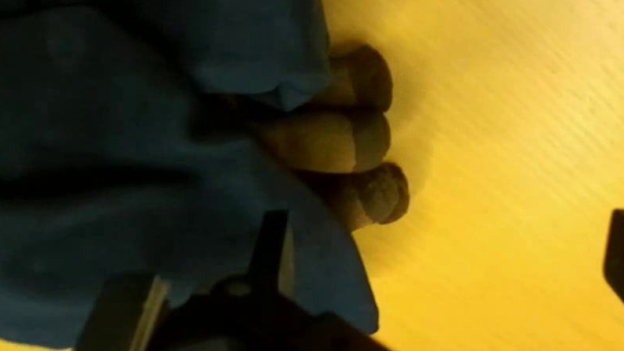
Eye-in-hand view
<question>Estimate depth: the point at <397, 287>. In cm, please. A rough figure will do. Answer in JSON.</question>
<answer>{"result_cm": 38}</answer>
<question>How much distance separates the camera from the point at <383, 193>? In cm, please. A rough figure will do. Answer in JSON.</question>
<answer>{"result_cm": 29}</answer>
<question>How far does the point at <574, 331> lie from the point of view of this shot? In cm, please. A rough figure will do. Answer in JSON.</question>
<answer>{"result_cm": 40}</answer>
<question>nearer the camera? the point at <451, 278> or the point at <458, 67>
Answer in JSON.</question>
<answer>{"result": "point at <458, 67>"}</answer>
